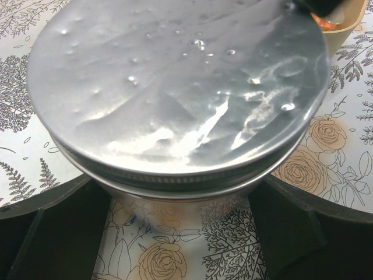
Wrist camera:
The lid located at column 175, row 87 appears at a camera distance of 6.0 cm.
